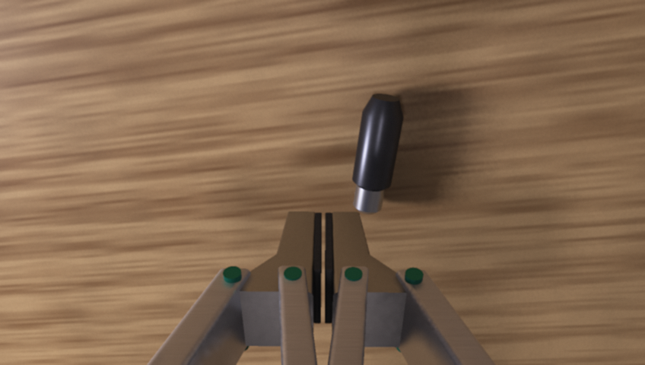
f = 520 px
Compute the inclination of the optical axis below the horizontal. 65 deg
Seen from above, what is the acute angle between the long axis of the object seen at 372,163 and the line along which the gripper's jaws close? 84 deg
